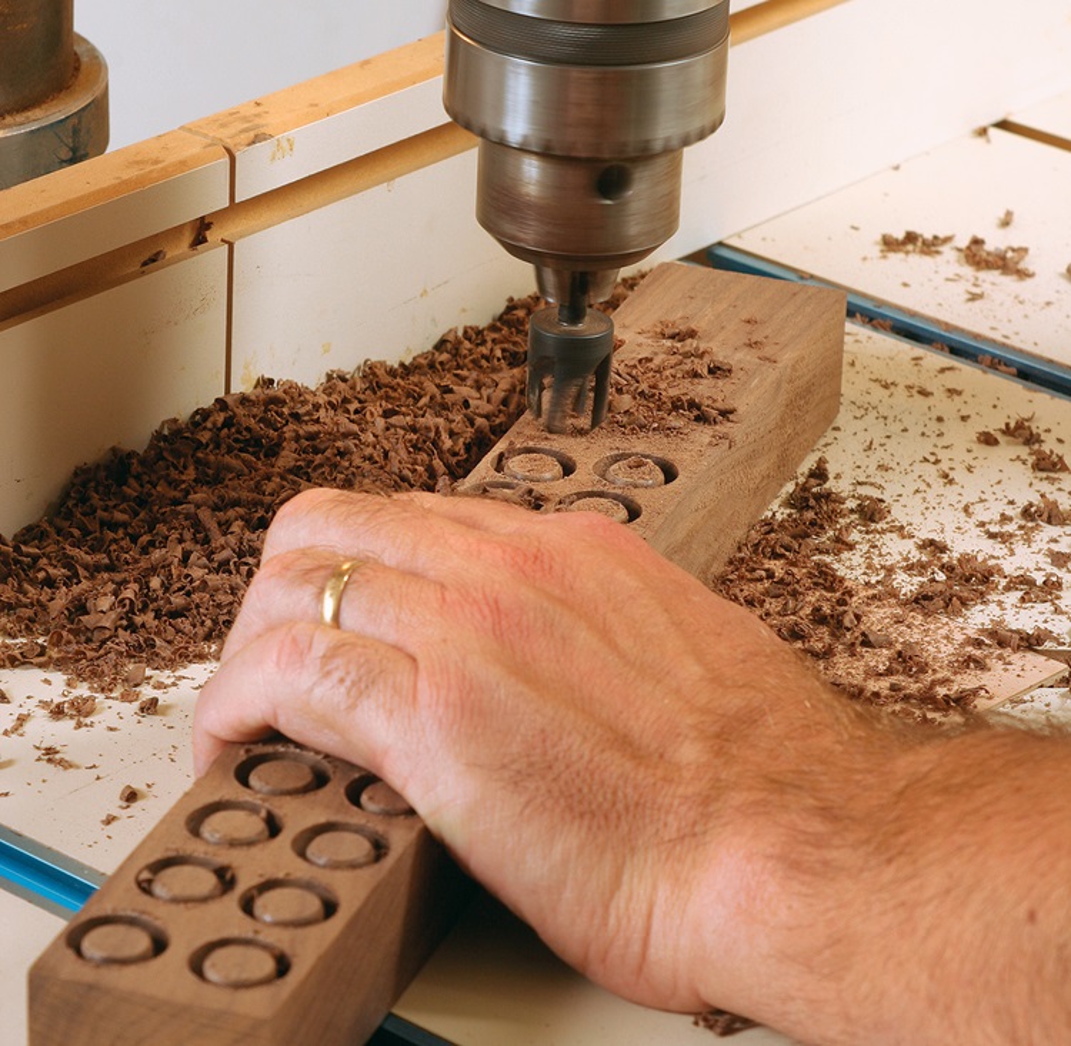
Q1. How wide does the hand have to open to take the wooden block @ (253, 914)? [millimetres] Answer in a sentence.
A1. A grasp on the wooden block @ (253, 914) requires a jaw opening of about 63mm.

Q2. Checking: how far is the circular recess in wood @ (186, 879) from my camera right now? [millimetres] Answer in a sentence.
A2. The camera is separated from the circular recess in wood @ (186, 879) by 564mm.

Q3. how long the circular recess in wood @ (186, 879) in real life
[millimetres] Answer in a sentence.
A3. The overall length of the circular recess in wood @ (186, 879) works out to 22mm.

